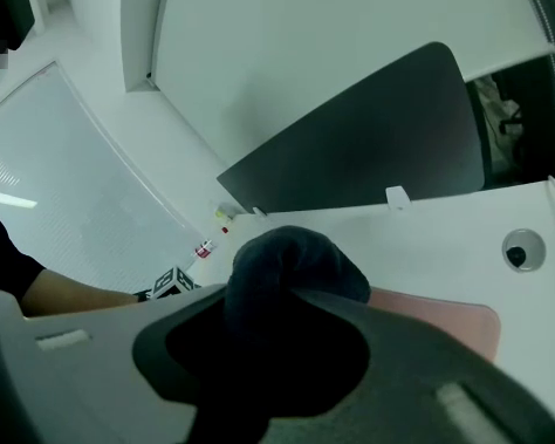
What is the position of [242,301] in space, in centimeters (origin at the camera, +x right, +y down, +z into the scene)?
(-1.9, 4.5, 9.7)

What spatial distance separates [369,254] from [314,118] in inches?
10.52

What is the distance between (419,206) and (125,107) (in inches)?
49.99

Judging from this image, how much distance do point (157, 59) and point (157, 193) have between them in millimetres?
683

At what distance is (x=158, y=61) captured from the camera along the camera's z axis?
20.32 inches

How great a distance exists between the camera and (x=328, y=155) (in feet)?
1.09

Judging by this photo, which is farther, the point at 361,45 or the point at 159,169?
the point at 159,169

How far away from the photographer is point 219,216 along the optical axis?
907 millimetres

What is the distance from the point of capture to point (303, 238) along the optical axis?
113 millimetres

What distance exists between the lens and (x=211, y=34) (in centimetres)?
34.6

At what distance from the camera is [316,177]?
40.4 cm

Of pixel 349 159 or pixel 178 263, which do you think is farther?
pixel 178 263

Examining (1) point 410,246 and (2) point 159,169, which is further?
(2) point 159,169

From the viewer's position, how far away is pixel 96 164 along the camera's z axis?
59.4 cm

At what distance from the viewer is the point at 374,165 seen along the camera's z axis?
0.29m

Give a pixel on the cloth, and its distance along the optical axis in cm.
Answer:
(288, 266), 11.0 cm

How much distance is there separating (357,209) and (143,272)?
98.8cm

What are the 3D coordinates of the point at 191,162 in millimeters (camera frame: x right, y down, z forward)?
(-462, -315, 845)
